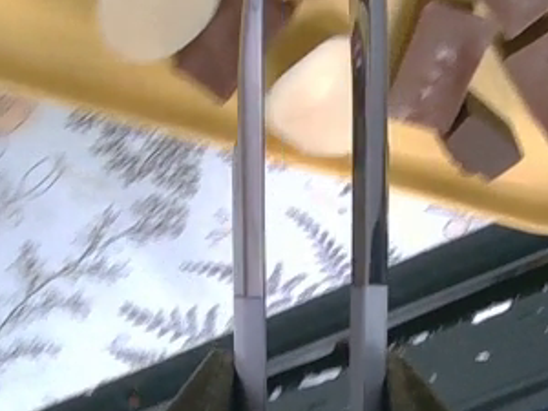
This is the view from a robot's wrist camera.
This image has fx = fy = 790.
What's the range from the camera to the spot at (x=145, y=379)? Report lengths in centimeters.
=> About 31 centimeters
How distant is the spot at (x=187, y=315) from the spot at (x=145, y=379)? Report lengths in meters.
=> About 0.04 meters
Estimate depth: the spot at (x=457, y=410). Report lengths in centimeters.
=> About 31 centimeters
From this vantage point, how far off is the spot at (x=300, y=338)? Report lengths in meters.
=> About 0.30 meters
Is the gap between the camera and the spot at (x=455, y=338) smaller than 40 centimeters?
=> Yes
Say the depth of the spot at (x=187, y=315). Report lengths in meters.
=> About 0.29 meters
